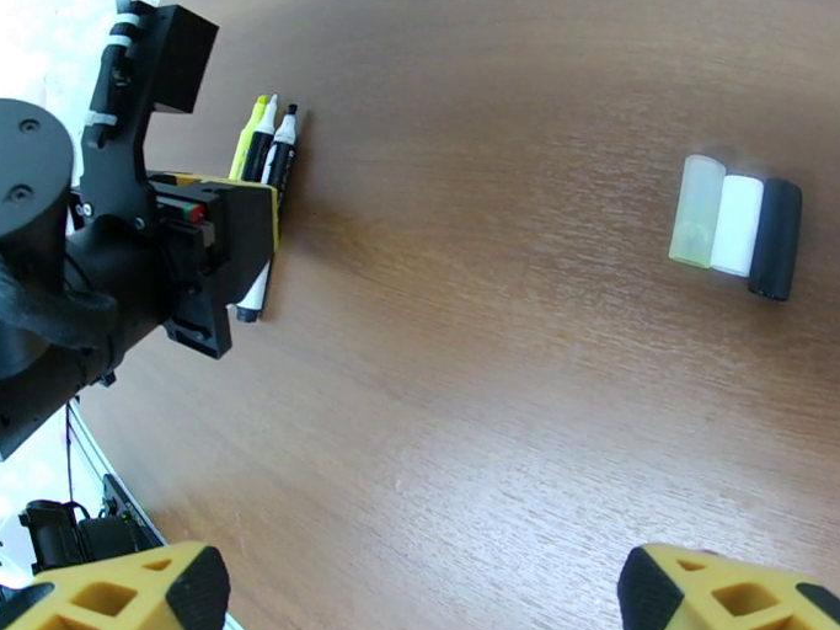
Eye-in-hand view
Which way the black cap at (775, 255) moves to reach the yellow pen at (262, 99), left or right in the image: left.
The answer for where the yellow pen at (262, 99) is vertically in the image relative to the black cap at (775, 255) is up.
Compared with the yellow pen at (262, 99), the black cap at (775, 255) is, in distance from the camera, closer.
